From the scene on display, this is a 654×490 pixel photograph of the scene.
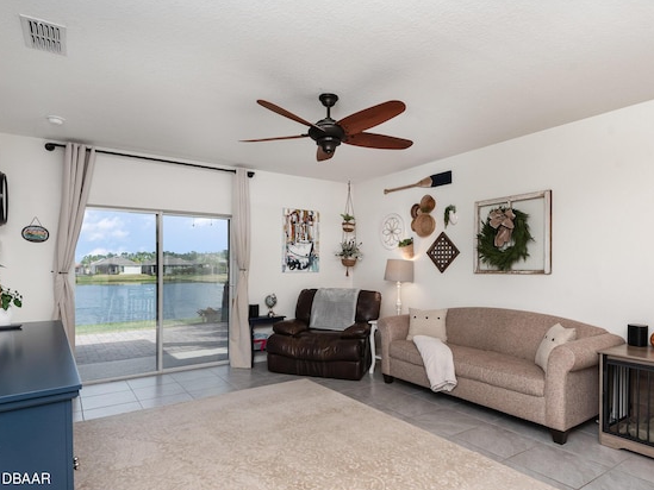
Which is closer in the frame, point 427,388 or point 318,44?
point 318,44

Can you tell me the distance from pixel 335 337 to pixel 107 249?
284 cm

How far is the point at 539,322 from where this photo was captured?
3820 millimetres

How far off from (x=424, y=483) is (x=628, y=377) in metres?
2.02

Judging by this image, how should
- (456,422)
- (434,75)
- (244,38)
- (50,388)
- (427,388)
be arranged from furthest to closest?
(427,388)
(456,422)
(434,75)
(244,38)
(50,388)

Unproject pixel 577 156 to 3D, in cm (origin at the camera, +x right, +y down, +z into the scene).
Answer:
(227, -80, 370)

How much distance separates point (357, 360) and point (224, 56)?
135 inches

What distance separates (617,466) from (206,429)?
288cm

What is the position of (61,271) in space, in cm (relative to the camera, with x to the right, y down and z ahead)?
(-278, 28, 437)

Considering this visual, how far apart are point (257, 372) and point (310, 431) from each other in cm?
202

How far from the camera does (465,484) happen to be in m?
2.39

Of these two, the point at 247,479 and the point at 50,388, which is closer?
the point at 50,388

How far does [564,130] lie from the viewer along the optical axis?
12.5ft

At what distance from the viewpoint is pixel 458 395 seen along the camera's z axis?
12.3ft

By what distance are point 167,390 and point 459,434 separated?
292cm

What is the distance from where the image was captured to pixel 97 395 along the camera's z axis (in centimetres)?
416

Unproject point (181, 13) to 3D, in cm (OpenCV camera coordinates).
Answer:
(-76, -121, 219)

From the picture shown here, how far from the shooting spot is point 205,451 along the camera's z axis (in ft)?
9.31

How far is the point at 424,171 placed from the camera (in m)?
5.30

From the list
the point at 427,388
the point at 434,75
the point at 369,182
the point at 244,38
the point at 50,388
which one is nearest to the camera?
the point at 50,388

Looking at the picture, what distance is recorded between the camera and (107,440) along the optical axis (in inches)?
119

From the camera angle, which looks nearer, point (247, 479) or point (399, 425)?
point (247, 479)

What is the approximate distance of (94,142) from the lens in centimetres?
446
